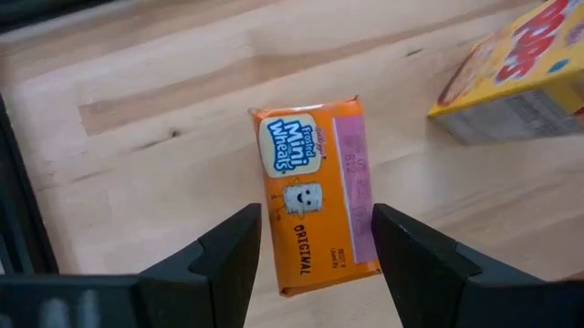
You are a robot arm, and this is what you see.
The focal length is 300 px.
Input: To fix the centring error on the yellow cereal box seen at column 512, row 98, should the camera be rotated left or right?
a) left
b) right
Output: b
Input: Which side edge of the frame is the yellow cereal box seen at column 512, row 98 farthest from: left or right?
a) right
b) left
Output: b
